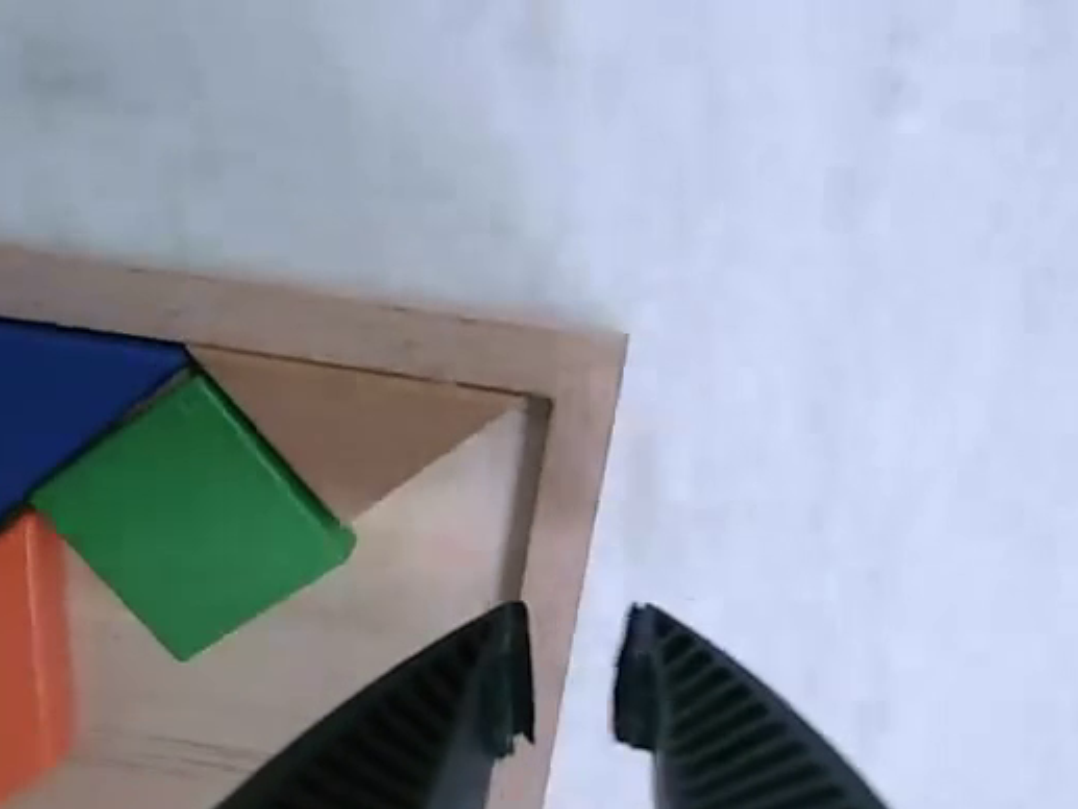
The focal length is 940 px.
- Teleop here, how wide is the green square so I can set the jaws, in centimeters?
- 3.6 cm.
